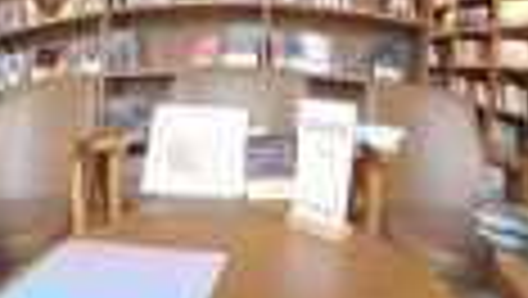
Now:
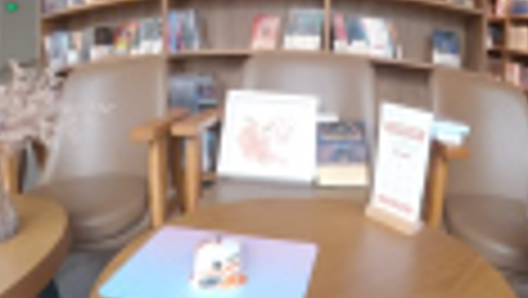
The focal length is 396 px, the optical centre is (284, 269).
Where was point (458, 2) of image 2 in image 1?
[400, 14]
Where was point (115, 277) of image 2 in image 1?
[9, 291]
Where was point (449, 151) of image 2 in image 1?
[382, 156]
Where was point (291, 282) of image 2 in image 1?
[192, 293]
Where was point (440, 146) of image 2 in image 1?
[372, 151]
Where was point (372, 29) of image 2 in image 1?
[311, 44]
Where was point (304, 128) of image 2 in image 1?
[233, 142]
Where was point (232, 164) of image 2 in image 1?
[158, 182]
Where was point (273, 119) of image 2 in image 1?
[201, 133]
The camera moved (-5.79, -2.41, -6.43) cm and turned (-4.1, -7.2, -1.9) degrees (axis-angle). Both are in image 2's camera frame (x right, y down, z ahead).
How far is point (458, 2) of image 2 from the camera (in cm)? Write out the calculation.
Match in image 1: (400, 14)
Lens distortion: too large to triangulate
Depth by eye ≈ 162.8 cm
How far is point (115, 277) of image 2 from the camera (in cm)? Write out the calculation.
Match in image 1: (9, 291)
Lens distortion: too large to triangulate
Depth by eye ≈ 51.1 cm
